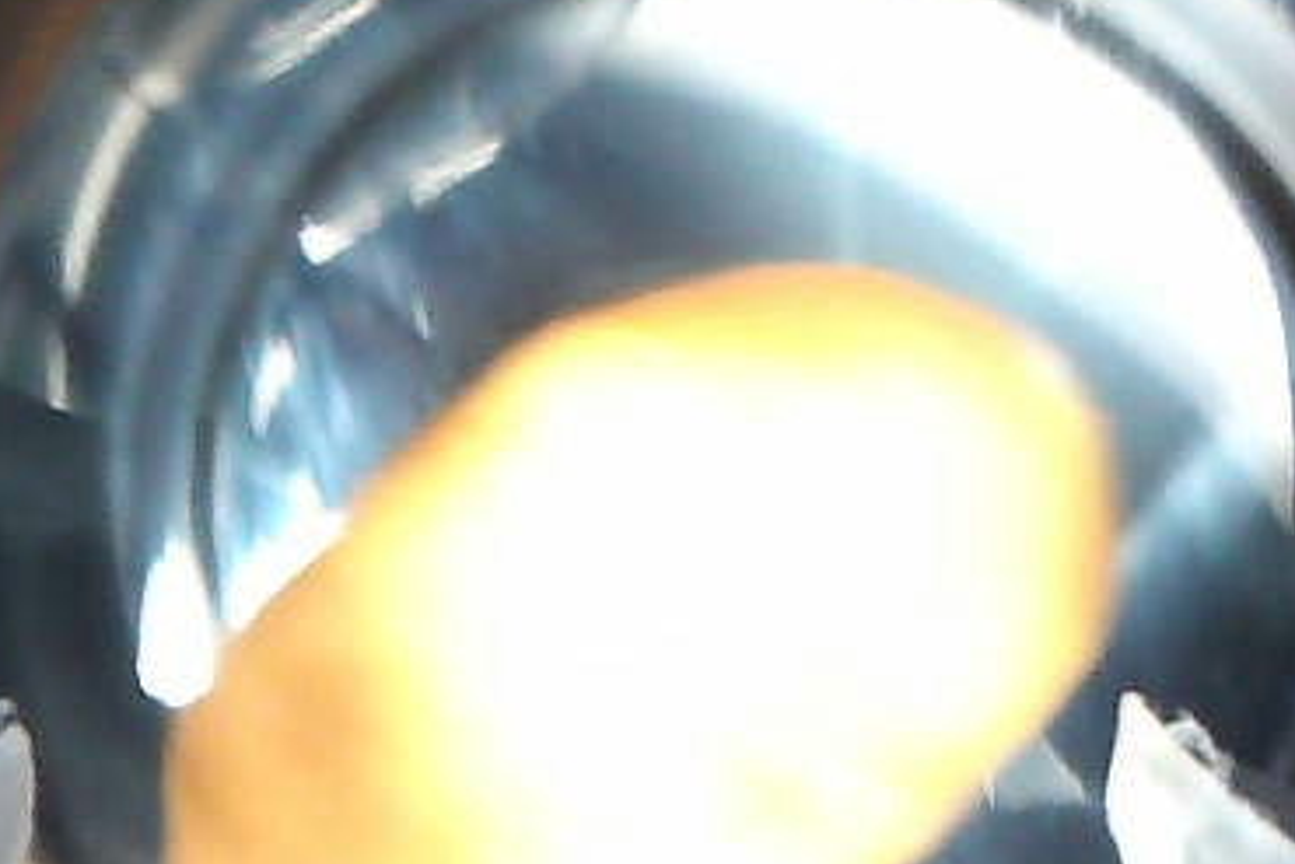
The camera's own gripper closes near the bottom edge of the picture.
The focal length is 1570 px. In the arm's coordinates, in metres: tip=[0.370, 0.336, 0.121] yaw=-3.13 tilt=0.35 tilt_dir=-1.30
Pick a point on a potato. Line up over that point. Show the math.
Potato: at (698, 617)
Going straight down, the gripper lands at: (618, 824)
Error right in the image ≈ 0.006 m
Error up in the image ≈ 0.017 m
Image right, in the arm's axes = (cos(yaw), sin(yaw)) = (cos(-3.13), sin(-3.13)) = (-1.000, -0.012)
Image up, in the arm's axes = (-sin(yaw), cos(yaw)) = (0.012, -1.000)
Move = error right × image right + error up × image up = 0.006 × (-1.000, -0.012) + 0.017 × (0.012, -1.000) = (-0.006, -0.017) m
New position = tip + move = (0.370, 0.336) + (-0.006, -0.017) = (0.364, 0.319) m
Distance to move = √((-0.006)² + (-0.017)²) = 0.018 m
Lined up already (within 0.02 m)? 0.018 < 0.02, so yes
